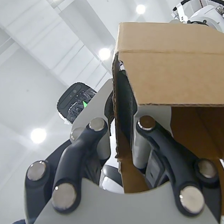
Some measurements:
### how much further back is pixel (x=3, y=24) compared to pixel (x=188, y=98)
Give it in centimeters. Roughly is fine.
286

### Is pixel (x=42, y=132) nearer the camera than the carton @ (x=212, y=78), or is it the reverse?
carton @ (x=212, y=78)

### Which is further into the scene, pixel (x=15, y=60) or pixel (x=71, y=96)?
pixel (x=15, y=60)

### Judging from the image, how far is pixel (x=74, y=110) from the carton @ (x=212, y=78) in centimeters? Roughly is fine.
54

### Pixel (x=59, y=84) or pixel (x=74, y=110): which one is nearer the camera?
pixel (x=74, y=110)

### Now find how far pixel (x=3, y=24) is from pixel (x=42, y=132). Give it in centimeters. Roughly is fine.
231

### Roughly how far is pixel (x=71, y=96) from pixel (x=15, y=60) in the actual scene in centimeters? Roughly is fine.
361

